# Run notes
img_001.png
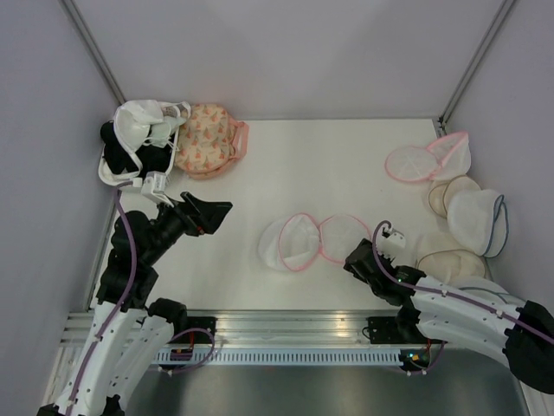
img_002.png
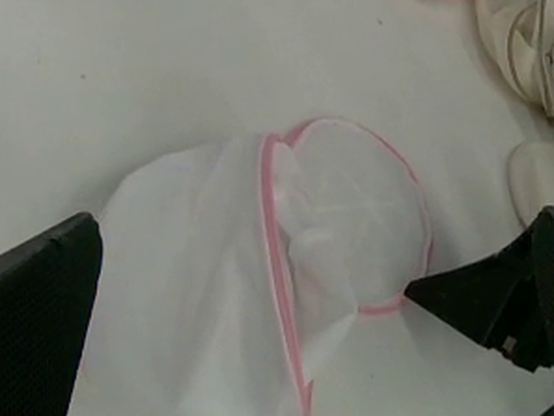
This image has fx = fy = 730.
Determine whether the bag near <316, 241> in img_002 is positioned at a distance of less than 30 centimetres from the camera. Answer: No
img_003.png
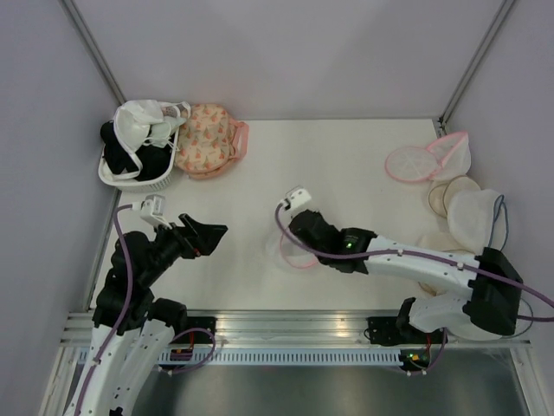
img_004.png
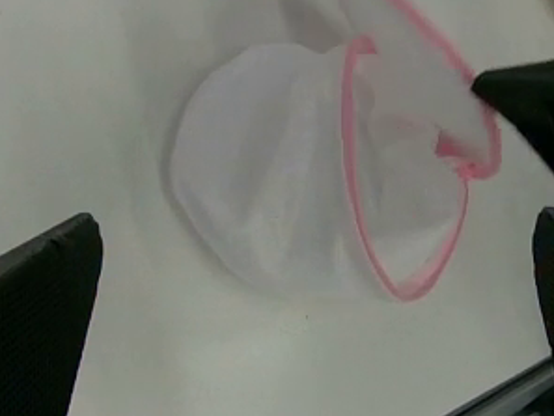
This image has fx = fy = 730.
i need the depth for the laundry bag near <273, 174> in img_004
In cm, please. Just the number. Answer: 37.5
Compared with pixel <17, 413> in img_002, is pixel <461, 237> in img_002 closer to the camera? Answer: No
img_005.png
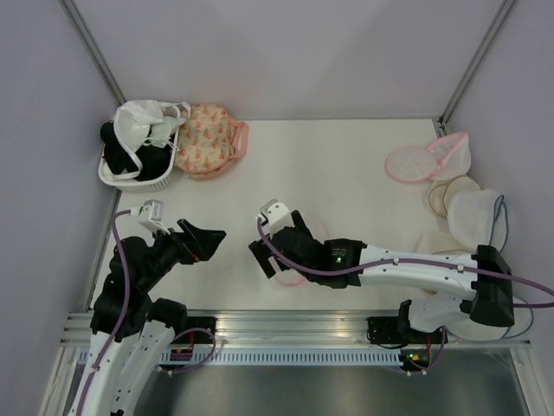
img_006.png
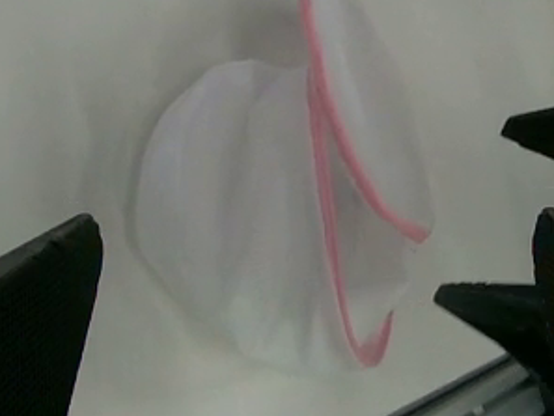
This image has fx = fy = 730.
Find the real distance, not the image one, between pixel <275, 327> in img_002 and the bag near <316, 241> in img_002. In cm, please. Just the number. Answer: 8.4
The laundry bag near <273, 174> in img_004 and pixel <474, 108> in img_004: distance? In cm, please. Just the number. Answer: 11.1
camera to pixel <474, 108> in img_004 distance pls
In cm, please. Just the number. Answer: 37.6
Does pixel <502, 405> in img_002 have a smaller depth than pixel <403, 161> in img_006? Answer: No
